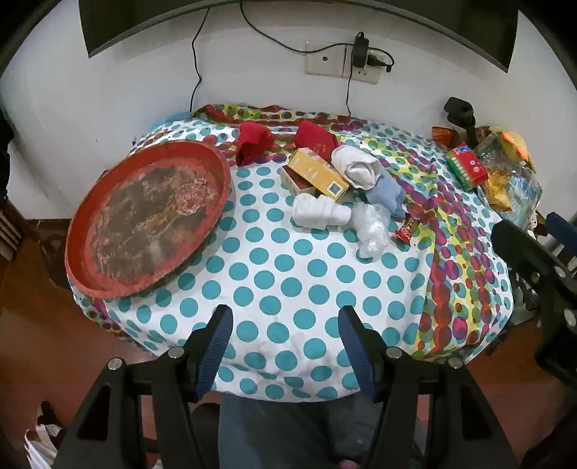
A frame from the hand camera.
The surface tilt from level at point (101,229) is 1 deg.
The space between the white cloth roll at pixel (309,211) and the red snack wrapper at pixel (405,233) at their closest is 3 inches.
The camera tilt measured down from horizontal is 56 deg.
